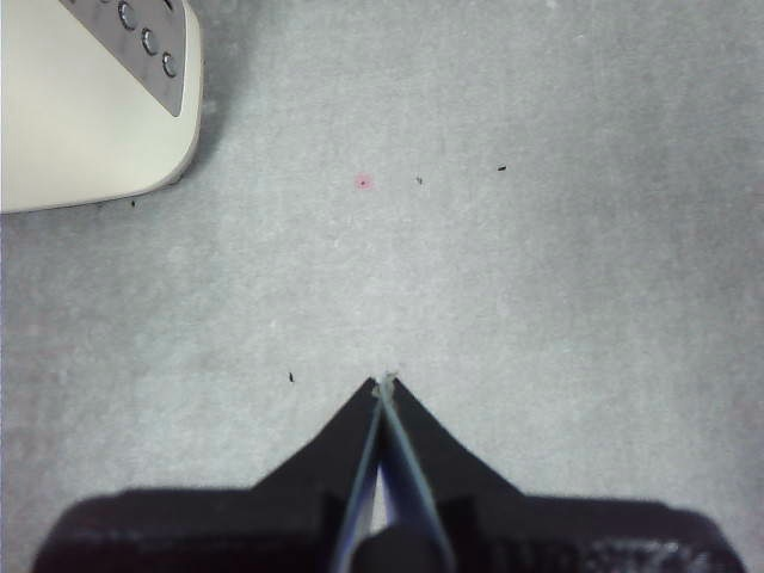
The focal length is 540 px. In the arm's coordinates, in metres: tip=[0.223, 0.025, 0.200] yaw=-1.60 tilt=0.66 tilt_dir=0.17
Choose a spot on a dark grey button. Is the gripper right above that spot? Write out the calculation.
Dark grey button: pixel (168, 60)
Spot straight below the gripper: (436, 417)
Offset right in the picture ≈ -0.149 m
Offset up in the picture ≈ 0.198 m
Picture right, in the arm's axes = (cos(yaw), sin(yaw)) = (cos(-1.60), sin(-1.60)) = (-0.029, -1.000)
Picture up, in the arm's axes = (-sin(yaw), cos(yaw)) = (1.000, -0.029)
Move = offset right × picture right + offset up × picture up = -0.149 × (-0.029, -1.000) + 0.198 × (1.000, -0.029) = (0.202, 0.143) m
Goal = tip + move = (0.223, 0.025) + (0.202, 0.143) = (0.425, 0.168) m
Length of the move = √(0.202² + 0.143²) = 0.247 m
Lined up (within 0.02 m)? 0.247 ≥ 0.02, so no
